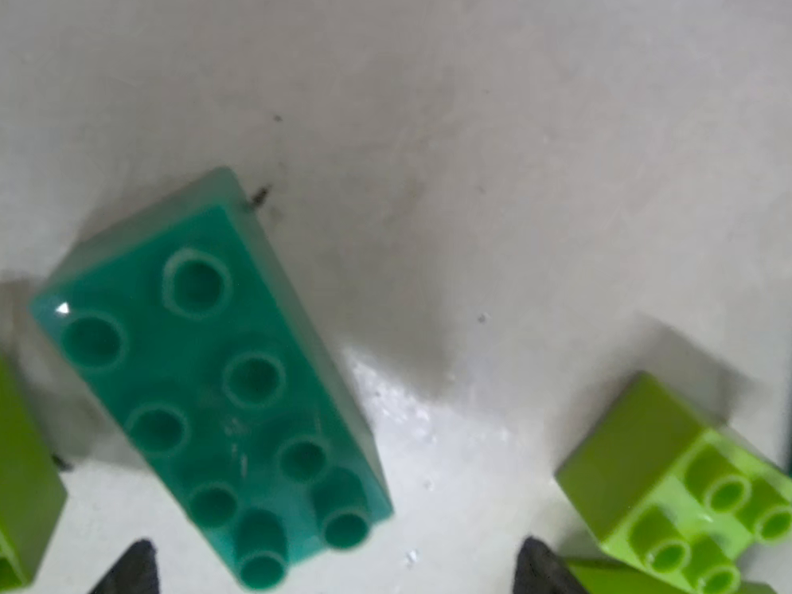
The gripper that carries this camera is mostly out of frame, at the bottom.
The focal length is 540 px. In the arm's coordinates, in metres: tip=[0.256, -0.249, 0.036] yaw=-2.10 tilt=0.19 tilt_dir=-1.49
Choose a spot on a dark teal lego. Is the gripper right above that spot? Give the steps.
Dark teal lego: pixel (212, 376)
Going straight down, the gripper lands at: (330, 558)
Error right in the image ≈ -0.018 m
Error up in the image ≈ 0.036 m
Image right, in the arm's axes = (cos(yaw), sin(yaw)) = (cos(-2.10), sin(-2.10)) = (-0.505, -0.863)
Image up, in the arm's axes = (-sin(yaw), cos(yaw)) = (0.863, -0.505)
Move = error right · image right + error up · image up = -0.018 · (-0.505, -0.863) + 0.036 · (0.863, -0.505) = (0.040, -0.003) m
Target = tip + move = (0.256, -0.249) + (0.040, -0.003) = (0.296, -0.252) m
Length of the move = √(0.040² + (-0.003)²) = 0.040 m
Lined up (within 0.02 m)? 0.040 ≥ 0.02, so no
